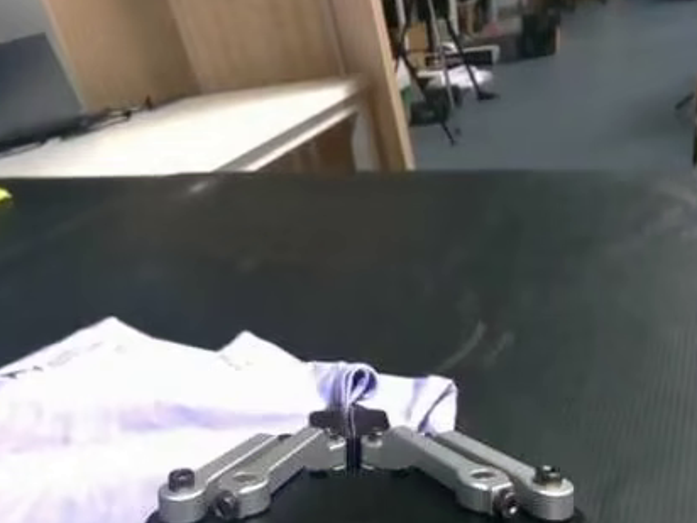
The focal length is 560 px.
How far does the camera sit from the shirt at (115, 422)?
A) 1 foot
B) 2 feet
A
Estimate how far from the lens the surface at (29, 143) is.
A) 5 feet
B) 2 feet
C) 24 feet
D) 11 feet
A
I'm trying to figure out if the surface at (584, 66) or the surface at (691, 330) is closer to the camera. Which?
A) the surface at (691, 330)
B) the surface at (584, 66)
A
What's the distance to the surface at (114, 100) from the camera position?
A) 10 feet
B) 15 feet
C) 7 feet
C
